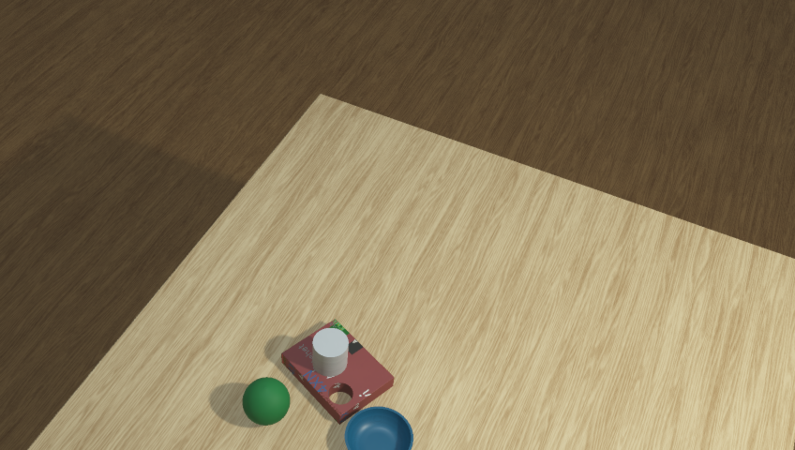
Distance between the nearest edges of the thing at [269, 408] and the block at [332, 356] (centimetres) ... 3.1 centimetres
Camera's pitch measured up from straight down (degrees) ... 43°
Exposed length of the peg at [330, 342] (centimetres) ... 4.2 centimetres
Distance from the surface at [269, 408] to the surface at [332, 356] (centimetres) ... 9.6 centimetres
